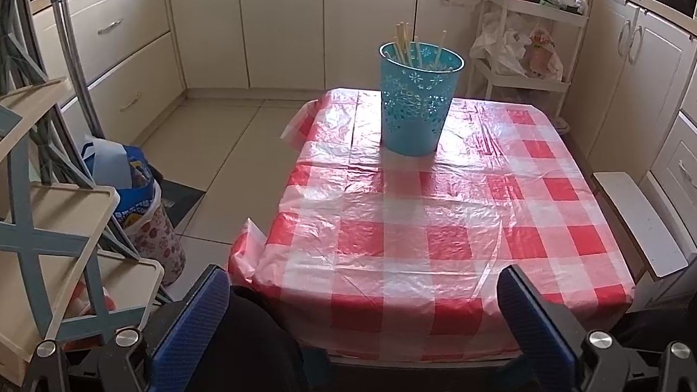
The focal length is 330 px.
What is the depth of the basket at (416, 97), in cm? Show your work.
Real size ≈ 11.3 cm
Edge pixels: (381, 97), (450, 105)
Size in pixels = √((450 - 381)² + (105 - 97)²) = 69 px
Depth = focal length × real size / size in pixels = 330 × 11.3 / 69 = 54.0 cm
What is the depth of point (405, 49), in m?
0.541
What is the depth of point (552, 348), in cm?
6.9
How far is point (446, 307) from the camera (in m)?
0.343
